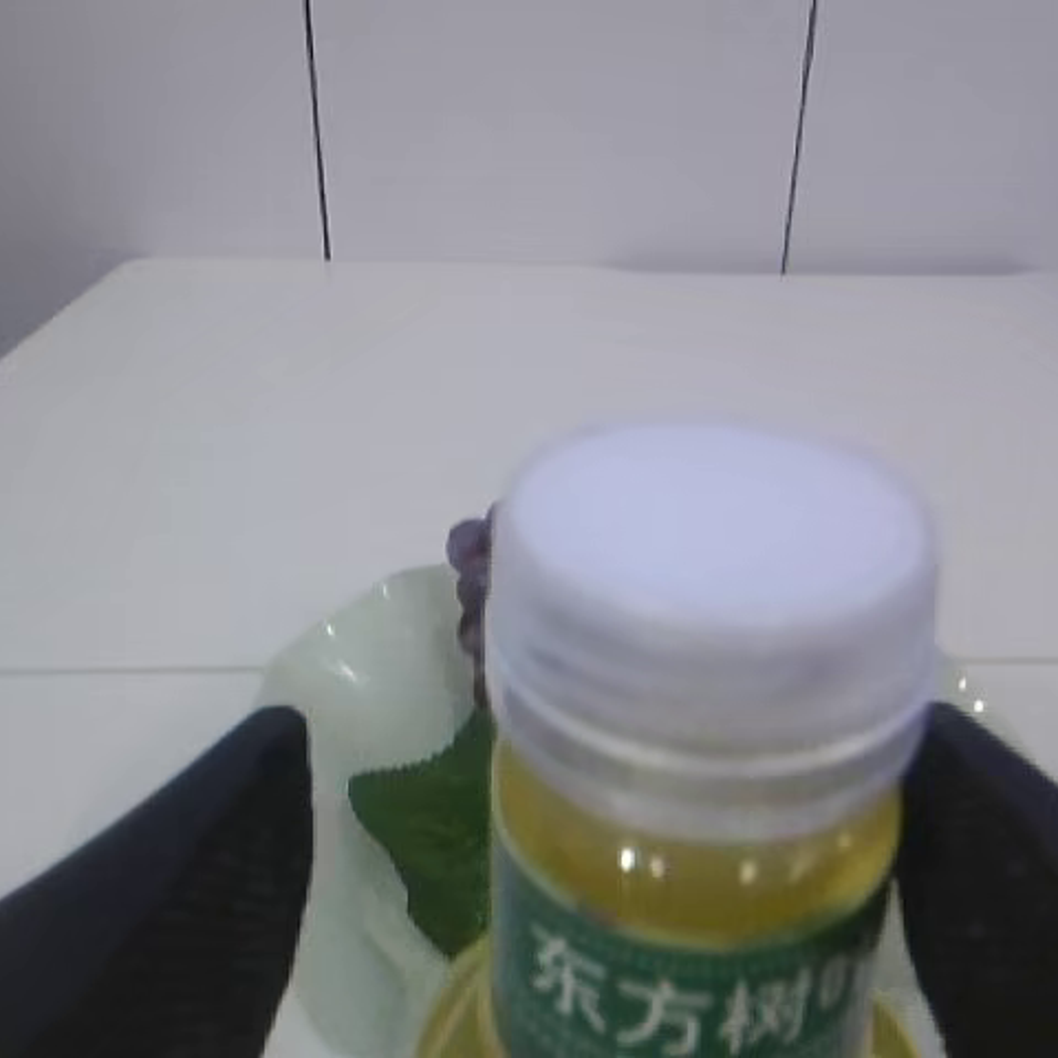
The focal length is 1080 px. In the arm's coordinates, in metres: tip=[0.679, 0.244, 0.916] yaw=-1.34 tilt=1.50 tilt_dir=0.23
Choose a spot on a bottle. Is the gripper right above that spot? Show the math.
Bottle: at (710, 616)
Spot straight below the gripper: (603, 777)
Gap right in the image ≈ 0.005 m
Gap up in the image ≈ -0.023 m, after correcting for the viewing angle (in raw pixels, the point is above the landing spot)
Image right, in the arm's axes = (cos(yaw), sin(yaw)) = (cos(-1.34), sin(-1.34)) = (0.229, -0.973)
Image up, in the arm's axes = (-sin(yaw), cos(yaw)) = (0.973, 0.229)
Move = gap right · image right + gap up · image up = 0.005 · (0.229, -0.973) + (-0.023) · (0.973, 0.229) = (-0.021, -0.010) m
Goal = tip + move = (0.679, 0.244) + (-0.021, -0.010) = (0.658, 0.234) m
Distance to move = √((-0.021)² + (-0.010)²) = 0.023 m
Lined up (within 0.02 m)? 0.023 ≥ 0.02, so no
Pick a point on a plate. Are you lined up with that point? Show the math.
Plate: at (378, 673)
Spot straight below the gripper: (603, 777)
Gap right in the image ≈ -0.061 m
Gap up in the image ≈ 0.185 m
Image right, in the arm's axes = (cos(yaw), sin(yaw)) = (cos(-1.34), sin(-1.34)) = (0.229, -0.973)
Image up, in the arm's axes = (-sin(yaw), cos(yaw)) = (0.973, 0.229)
Move = gap right · image right + gap up · image up = -0.061 · (0.229, -0.973) + 0.185 · (0.973, 0.229) = (0.166, 0.102) m
Goal = tip + move = (0.679, 0.244) + (0.166, 0.102) = (0.845, 0.346) m
Distance to move = √(0.166² + 0.102²) = 0.195 m
Lined up (within 0.02 m)? 0.195 ≥ 0.02, so no
